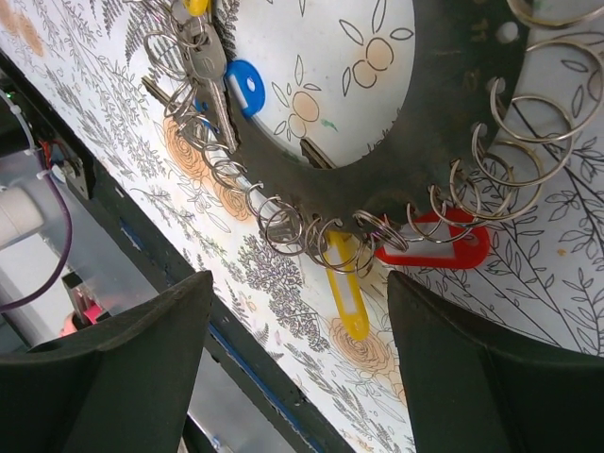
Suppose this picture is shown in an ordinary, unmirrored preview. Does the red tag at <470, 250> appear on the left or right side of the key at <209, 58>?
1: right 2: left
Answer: 1
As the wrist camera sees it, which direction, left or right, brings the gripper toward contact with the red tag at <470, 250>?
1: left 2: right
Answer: 2
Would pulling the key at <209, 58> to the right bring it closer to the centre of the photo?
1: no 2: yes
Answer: 2
